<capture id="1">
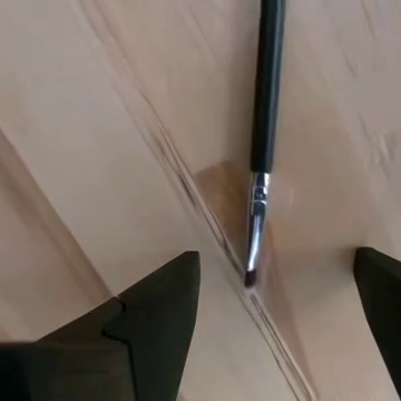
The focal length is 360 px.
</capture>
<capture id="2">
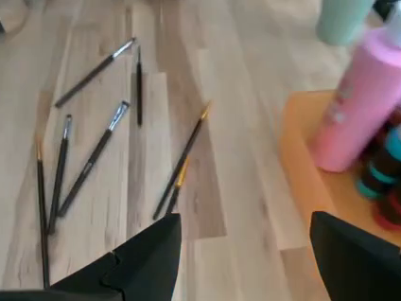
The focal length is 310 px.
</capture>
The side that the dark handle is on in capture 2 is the left.
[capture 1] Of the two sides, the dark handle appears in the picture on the right.
